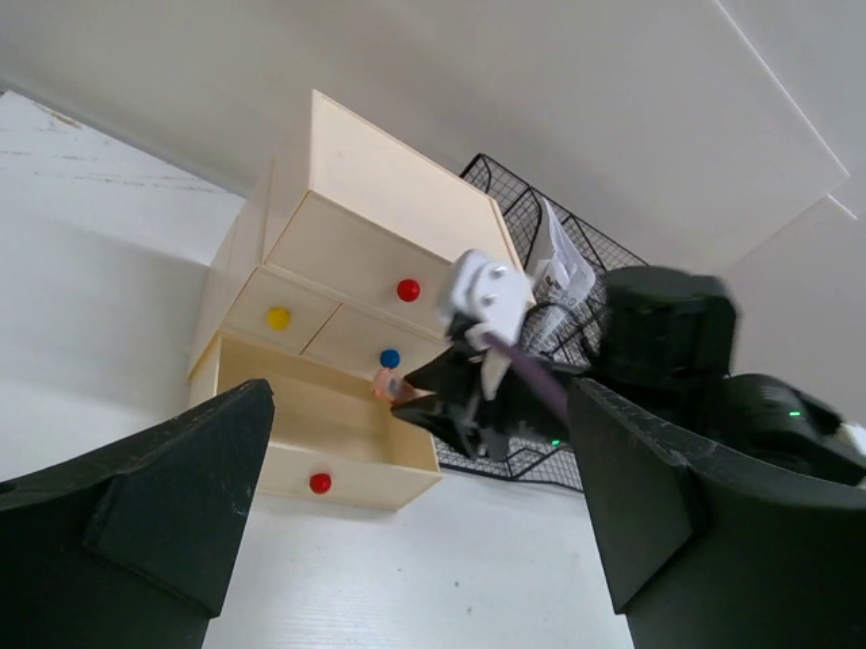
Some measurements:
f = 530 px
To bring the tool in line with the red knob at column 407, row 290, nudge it left.
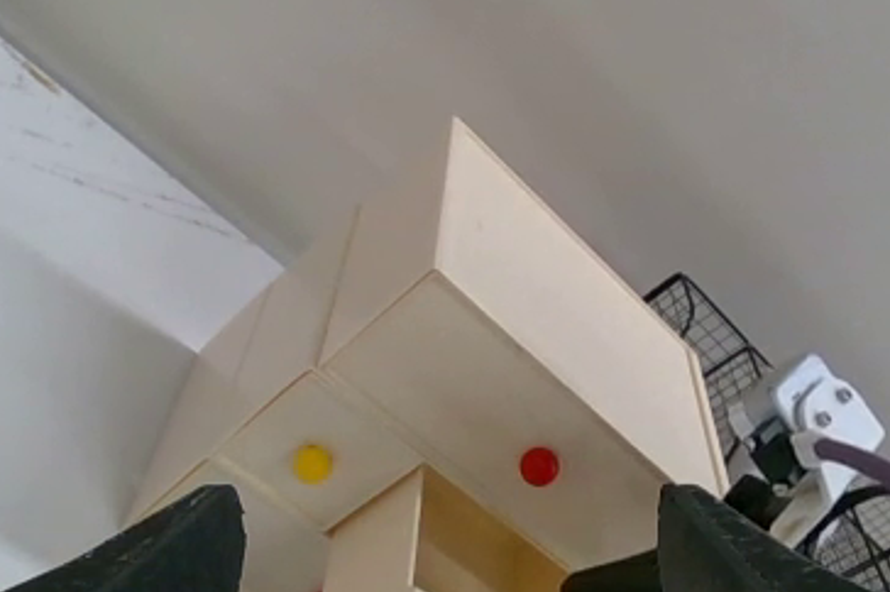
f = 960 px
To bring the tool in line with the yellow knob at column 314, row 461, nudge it left.
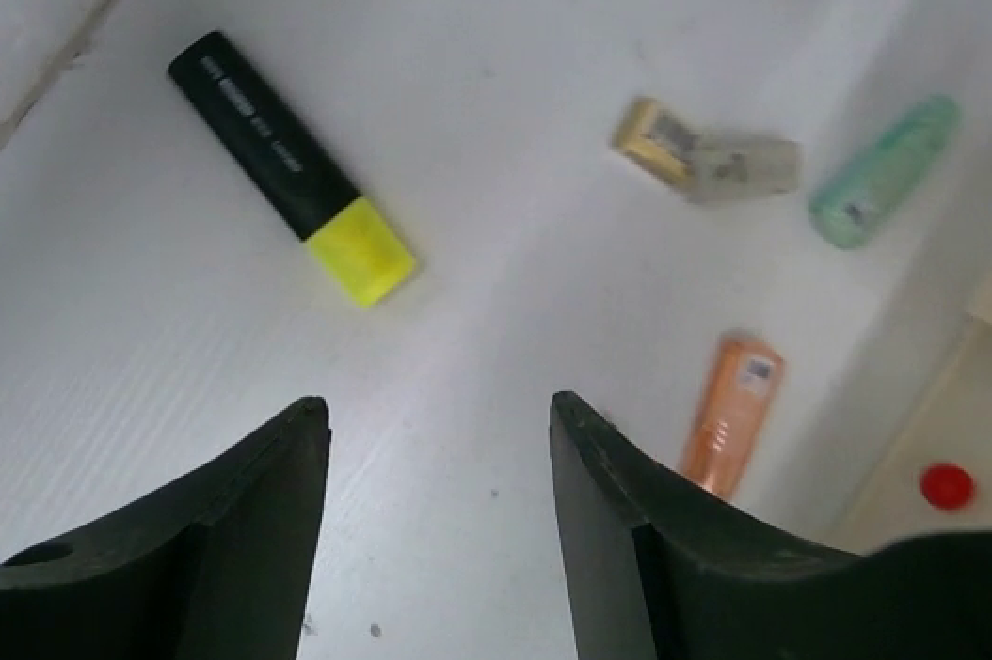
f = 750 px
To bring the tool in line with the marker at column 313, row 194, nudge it left.
